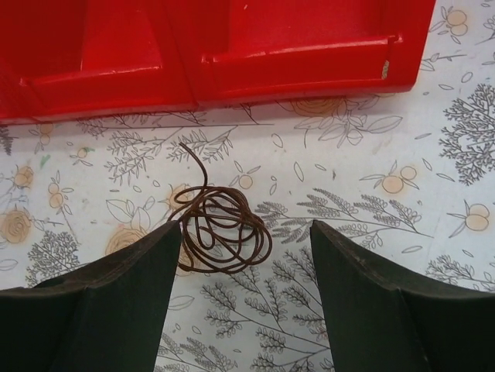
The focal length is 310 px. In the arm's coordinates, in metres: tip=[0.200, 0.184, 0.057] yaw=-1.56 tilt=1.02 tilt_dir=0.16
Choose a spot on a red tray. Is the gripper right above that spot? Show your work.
Red tray: pixel (78, 58)
Spot straight below the gripper: (263, 228)
Offset right in the image ≈ -0.143 m
Offset up in the image ≈ 0.131 m
Image right, in the arm's axes = (cos(yaw), sin(yaw)) = (cos(-1.56), sin(-1.56)) = (0.011, -1.000)
Image up, in the arm's axes = (-sin(yaw), cos(yaw)) = (1.000, 0.011)
Move = offset right * image right + offset up * image up = -0.143 * (0.011, -1.000) + 0.131 * (1.000, 0.011) = (0.129, 0.144) m
Target = tip + move = (0.200, 0.184) + (0.129, 0.144) = (0.329, 0.328) m
Distance to move = sqrt(0.129^2 + 0.144^2) = 0.193 m
Lined up (within 0.02 m)? 0.193 >= 0.02, so no
